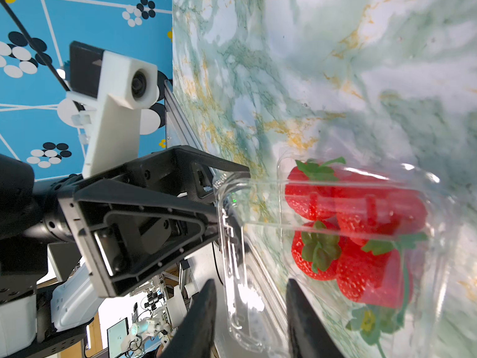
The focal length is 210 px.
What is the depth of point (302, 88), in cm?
15.6
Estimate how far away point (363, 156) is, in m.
0.129
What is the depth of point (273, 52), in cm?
17.3
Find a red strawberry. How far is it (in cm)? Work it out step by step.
Position in the image: (370, 277)
Opposite edges: (366, 303), (374, 255)
Apparent size = √((374 - 366)² + (303 - 255)²) = 49 px
Real size ≈ 2.4 cm
Depth = focal length · real size / apparent size = 210 · 2.4 / 49 = 10.3 cm
